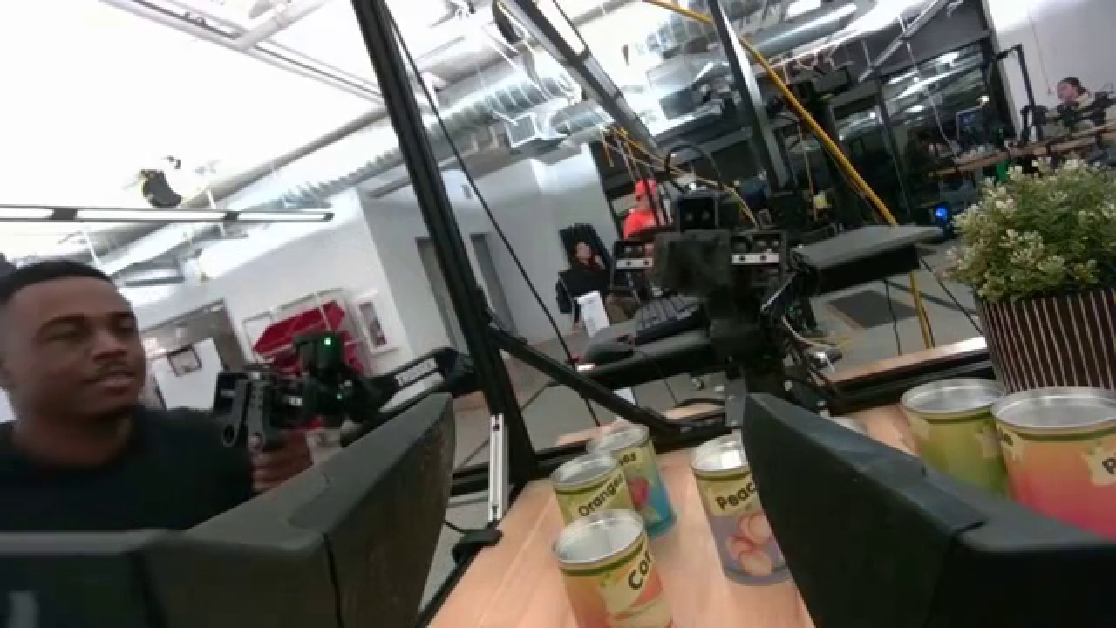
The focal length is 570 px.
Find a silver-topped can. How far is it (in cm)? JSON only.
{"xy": [754, 564], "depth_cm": 43.6}
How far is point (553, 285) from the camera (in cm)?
496.7
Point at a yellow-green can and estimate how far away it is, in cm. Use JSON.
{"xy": [586, 480], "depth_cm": 49.6}
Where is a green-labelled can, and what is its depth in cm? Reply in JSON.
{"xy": [947, 407], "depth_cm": 40.8}
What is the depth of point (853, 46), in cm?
459.0
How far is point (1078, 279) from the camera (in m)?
0.499
